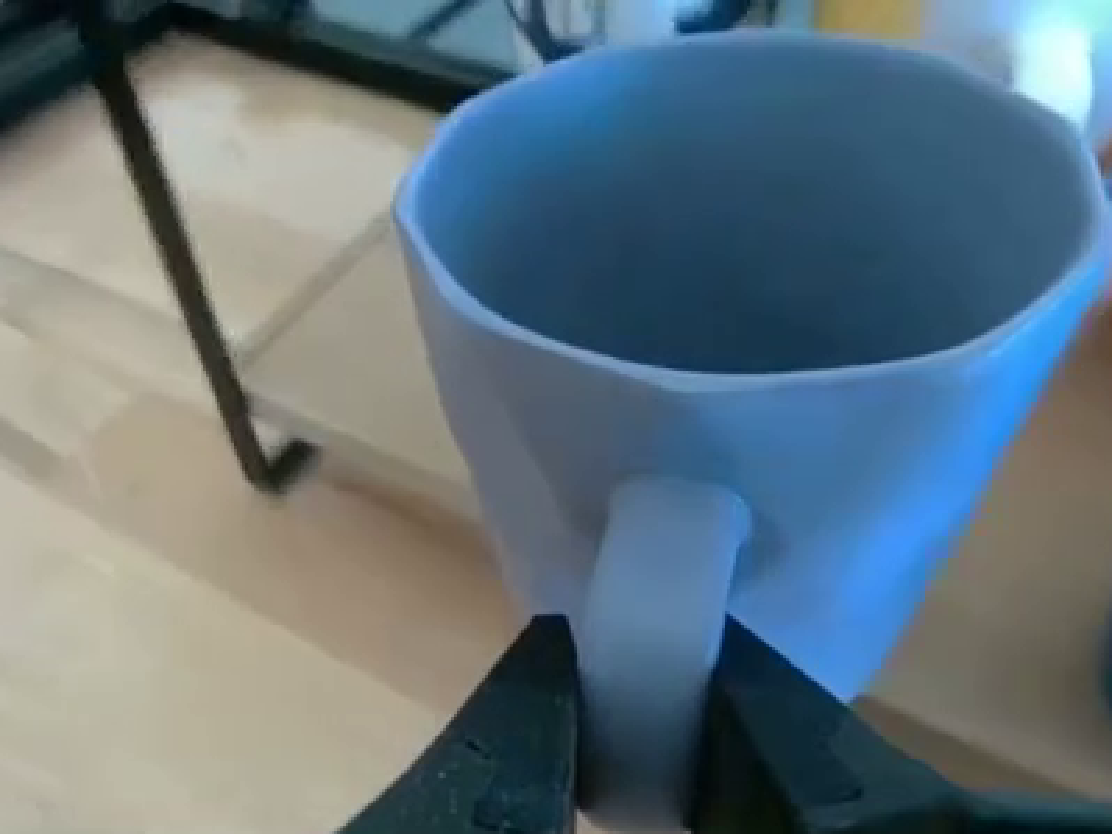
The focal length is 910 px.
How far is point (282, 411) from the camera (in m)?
0.24
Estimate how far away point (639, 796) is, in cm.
8.8
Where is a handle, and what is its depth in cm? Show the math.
Pixel: (675, 531)
Edges: (611, 826), (685, 479)
Span in the image = √((685 - 611)² + (826 - 479)²) = 355 px
Physical span ≈ 3.7 cm
Depth = focal length × physical span / span in the image = 910 × 3.7 / 355 = 9.5 cm
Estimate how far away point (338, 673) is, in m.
0.24
